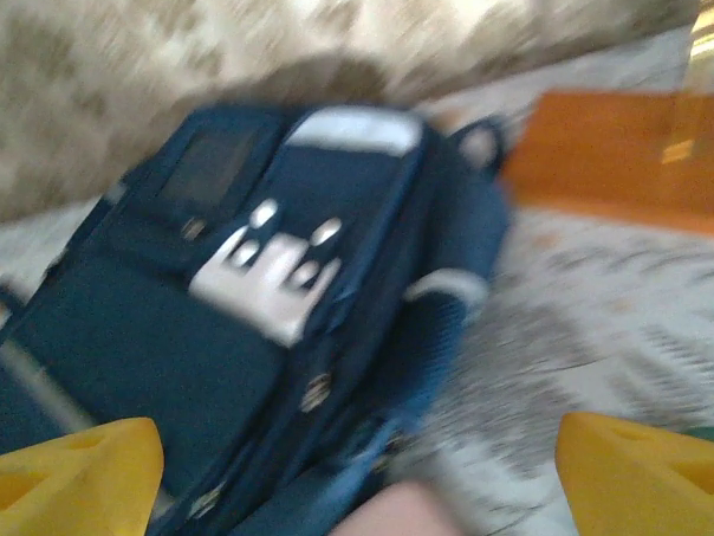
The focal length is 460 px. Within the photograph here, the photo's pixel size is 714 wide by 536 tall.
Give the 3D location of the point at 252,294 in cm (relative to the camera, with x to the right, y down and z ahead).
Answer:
(-7.0, 1.7, 30.9)

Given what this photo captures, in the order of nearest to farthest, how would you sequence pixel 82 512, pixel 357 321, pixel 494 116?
pixel 82 512, pixel 357 321, pixel 494 116

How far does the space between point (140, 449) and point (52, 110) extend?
21.18 inches

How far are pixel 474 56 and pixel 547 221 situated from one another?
0.715 ft

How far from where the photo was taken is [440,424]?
270 millimetres

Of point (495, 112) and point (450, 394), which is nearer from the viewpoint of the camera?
point (450, 394)

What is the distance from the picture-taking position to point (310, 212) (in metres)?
0.33

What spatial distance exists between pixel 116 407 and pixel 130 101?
13.63 inches

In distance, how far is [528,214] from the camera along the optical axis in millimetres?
339

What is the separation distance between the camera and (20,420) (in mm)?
292

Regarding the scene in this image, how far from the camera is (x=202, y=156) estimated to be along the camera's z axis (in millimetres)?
418

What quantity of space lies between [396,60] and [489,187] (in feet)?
0.76

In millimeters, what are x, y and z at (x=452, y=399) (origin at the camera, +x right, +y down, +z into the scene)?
(57, 78, 276)

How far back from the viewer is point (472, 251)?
0.27m

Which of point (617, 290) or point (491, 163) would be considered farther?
point (491, 163)

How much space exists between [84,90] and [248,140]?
0.712ft

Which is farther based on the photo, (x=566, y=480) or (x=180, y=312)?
(x=180, y=312)

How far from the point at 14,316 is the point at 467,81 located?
0.47 metres

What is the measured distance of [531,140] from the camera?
360 mm

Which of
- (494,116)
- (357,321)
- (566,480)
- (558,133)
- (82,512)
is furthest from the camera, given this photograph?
(494,116)

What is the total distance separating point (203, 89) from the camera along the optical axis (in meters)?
0.48

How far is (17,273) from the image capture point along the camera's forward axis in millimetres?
509

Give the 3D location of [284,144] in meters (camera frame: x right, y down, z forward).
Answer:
(-0.059, -0.100, 0.374)
